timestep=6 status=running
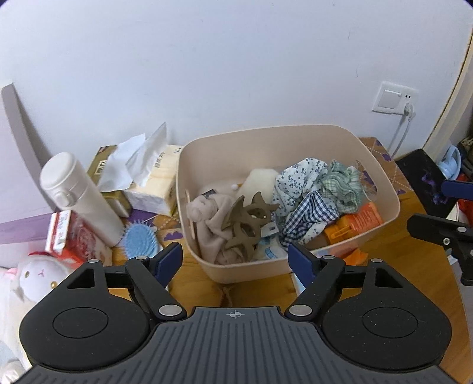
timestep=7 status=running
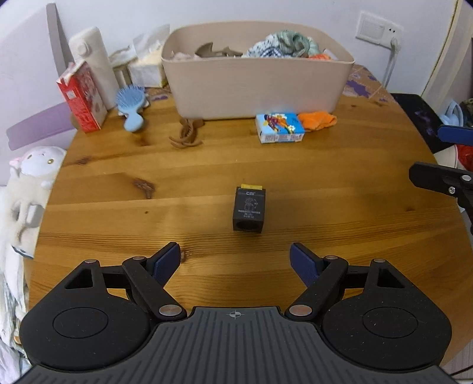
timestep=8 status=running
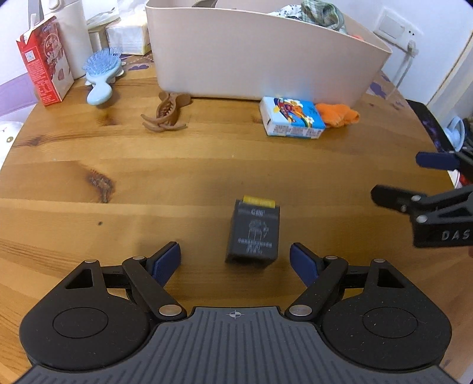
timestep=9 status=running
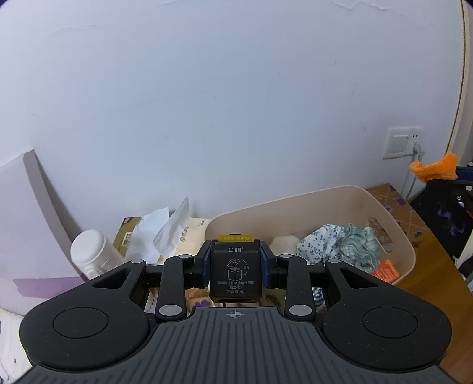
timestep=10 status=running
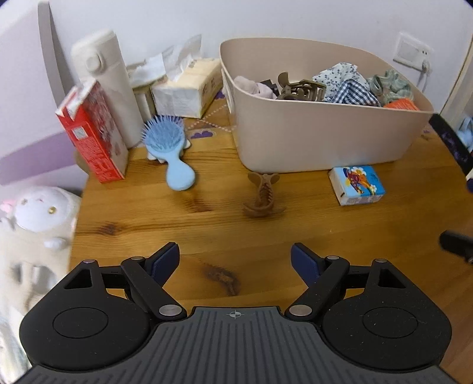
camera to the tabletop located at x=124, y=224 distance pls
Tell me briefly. 24.2cm, roughly.
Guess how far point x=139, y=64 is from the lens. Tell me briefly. 35.5cm or so.
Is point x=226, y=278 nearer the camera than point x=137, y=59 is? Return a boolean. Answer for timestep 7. true
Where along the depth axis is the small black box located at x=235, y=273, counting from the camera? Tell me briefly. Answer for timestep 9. Maybe 11.8cm.
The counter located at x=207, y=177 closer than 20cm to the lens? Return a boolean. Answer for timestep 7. false
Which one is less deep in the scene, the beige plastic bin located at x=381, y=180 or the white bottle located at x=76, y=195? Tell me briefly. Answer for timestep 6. The white bottle is the nearer one.
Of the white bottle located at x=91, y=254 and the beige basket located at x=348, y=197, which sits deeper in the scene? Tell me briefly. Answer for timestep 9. Looks like the beige basket.
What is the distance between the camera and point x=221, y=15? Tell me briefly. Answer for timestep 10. Estimated at 31.8cm.
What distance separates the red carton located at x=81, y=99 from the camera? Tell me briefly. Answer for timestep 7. Somewhere near 28.4cm.
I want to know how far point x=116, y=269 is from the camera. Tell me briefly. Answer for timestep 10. The camera is 8.8cm from point x=116, y=269.
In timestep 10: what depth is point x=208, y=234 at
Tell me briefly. 23.6cm.
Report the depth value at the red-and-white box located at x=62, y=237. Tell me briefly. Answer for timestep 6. Around 20.8cm.
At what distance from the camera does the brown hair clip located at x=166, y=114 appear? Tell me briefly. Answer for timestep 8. 21.8cm, roughly.
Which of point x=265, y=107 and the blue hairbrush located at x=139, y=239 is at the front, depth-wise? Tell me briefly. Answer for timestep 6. The blue hairbrush located at x=139, y=239 is closer.
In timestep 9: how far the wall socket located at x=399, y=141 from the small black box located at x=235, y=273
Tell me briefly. Roughly 57.3cm.
